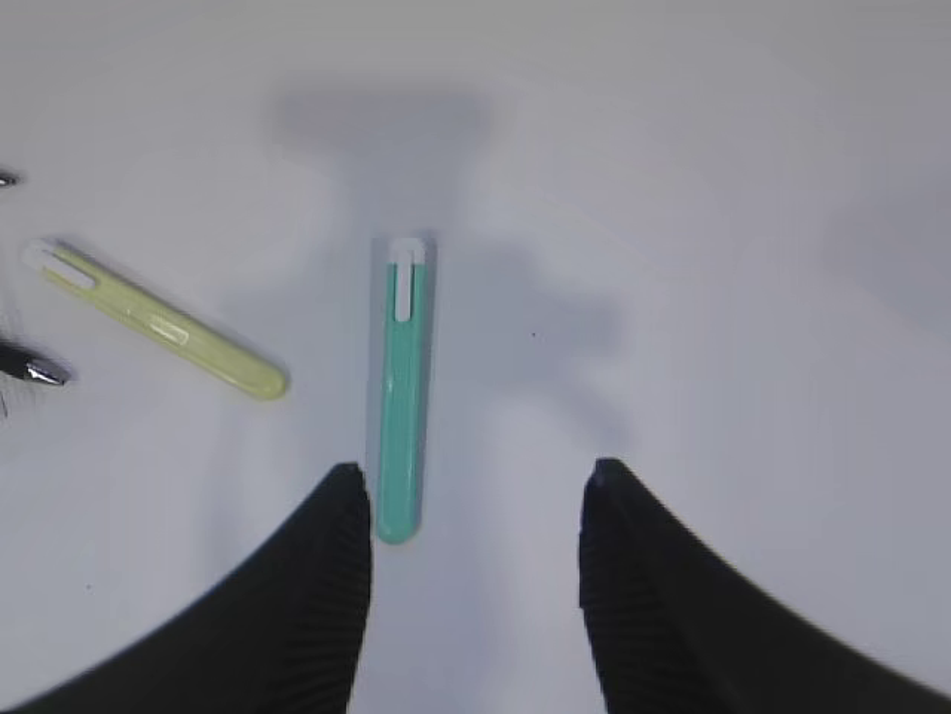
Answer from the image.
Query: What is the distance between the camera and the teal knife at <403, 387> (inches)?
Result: 11.8
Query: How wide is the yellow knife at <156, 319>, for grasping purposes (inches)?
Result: 0.7
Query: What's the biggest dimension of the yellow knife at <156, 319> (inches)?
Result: 5.1
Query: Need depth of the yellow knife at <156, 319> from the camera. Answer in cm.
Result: 31.2
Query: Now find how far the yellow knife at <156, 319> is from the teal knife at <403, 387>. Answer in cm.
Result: 11.1
